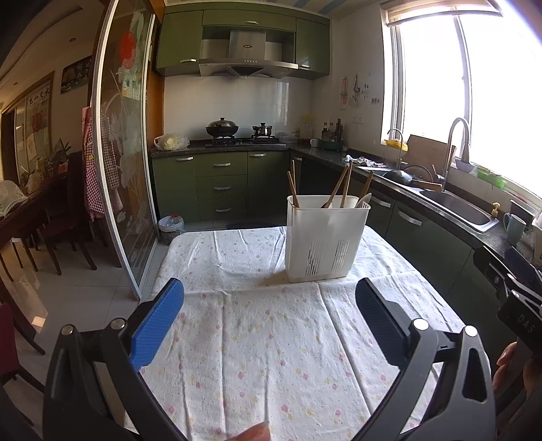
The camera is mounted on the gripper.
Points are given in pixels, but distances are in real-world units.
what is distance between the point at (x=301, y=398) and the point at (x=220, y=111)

About 2.43 m

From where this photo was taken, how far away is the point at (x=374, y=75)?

About 1.29 m

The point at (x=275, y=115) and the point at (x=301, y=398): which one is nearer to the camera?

The point at (x=301, y=398)

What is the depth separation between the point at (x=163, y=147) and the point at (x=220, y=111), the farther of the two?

About 0.43 m

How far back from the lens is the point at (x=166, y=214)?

About 1.86 m

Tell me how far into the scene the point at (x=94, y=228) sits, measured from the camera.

About 1.64 m

